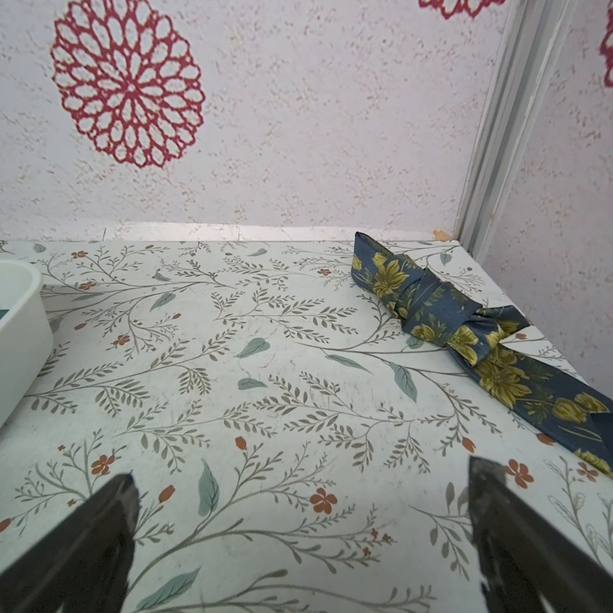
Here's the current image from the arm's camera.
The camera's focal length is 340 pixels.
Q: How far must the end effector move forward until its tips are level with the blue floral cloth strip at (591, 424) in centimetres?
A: 11.6 cm.
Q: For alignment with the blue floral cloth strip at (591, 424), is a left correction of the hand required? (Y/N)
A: N.
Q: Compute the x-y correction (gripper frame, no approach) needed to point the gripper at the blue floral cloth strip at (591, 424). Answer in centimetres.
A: 19.9 cm to the right; 9.1 cm down.
